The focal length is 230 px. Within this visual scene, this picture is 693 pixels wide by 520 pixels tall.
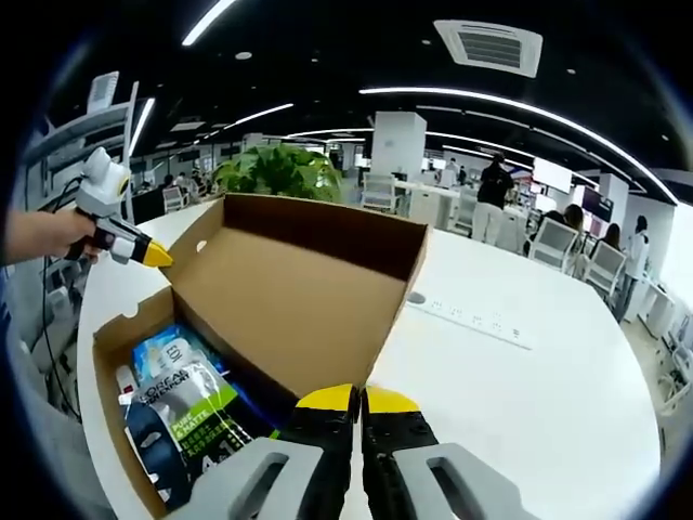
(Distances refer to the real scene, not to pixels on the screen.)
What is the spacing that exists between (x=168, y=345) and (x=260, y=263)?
0.600 ft

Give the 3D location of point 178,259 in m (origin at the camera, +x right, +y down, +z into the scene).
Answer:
(-0.245, -0.026, 0.245)

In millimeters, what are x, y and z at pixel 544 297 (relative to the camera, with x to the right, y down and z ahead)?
(514, 51, 471)

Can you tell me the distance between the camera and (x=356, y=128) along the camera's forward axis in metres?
5.061

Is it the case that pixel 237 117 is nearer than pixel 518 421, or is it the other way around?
pixel 518 421

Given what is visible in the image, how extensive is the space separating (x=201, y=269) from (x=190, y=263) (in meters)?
0.036

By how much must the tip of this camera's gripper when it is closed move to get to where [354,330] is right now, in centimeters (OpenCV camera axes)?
(-1.2, -1.5, 4.6)

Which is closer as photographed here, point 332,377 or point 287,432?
point 287,432

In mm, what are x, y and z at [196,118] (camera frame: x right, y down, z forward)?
(-3971, -3985, 3589)

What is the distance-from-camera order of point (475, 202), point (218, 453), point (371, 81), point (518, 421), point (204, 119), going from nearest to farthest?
point (218, 453) < point (518, 421) < point (475, 202) < point (371, 81) < point (204, 119)

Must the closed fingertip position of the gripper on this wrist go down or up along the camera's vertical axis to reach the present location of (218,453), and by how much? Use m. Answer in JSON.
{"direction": "down", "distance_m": 0.069}

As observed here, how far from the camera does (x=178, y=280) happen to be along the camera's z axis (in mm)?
246

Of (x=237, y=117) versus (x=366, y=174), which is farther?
(x=237, y=117)

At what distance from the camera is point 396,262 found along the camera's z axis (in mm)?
204

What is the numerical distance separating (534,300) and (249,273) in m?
0.612

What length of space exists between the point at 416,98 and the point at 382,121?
1187 mm

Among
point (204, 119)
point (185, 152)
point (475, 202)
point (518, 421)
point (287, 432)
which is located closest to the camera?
point (287, 432)

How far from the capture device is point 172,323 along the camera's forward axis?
25.2 cm

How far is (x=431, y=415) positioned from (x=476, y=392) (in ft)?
0.246

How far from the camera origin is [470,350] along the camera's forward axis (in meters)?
0.311

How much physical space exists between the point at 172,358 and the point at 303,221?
235mm

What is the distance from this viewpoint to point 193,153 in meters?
4.390

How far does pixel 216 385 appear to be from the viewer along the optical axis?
16.0 centimetres

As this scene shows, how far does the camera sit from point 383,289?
7.59 inches

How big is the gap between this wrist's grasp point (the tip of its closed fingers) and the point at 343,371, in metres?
0.035

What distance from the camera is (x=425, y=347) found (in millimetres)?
318

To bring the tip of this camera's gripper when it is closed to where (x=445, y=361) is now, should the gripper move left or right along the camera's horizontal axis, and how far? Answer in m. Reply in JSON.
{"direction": "right", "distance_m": 0.115}
